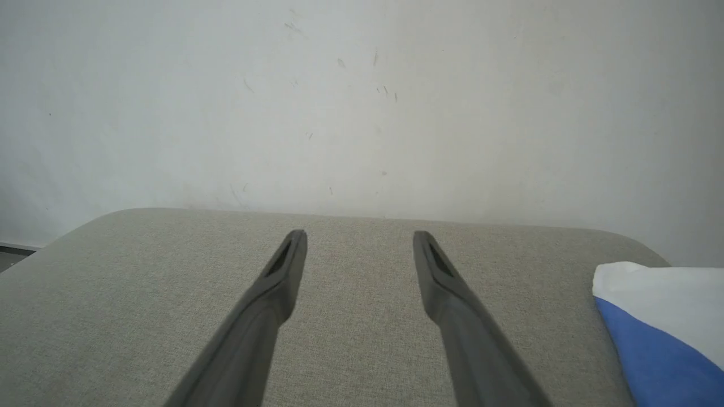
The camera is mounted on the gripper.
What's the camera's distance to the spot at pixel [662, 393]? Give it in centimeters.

19.4

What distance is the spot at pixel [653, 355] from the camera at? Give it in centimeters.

21.9

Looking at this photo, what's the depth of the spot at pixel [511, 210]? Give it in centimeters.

56.2

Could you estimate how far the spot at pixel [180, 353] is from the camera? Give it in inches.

10.7

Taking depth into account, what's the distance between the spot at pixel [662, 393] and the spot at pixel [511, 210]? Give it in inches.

15.7

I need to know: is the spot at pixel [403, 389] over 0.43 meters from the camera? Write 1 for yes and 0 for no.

0

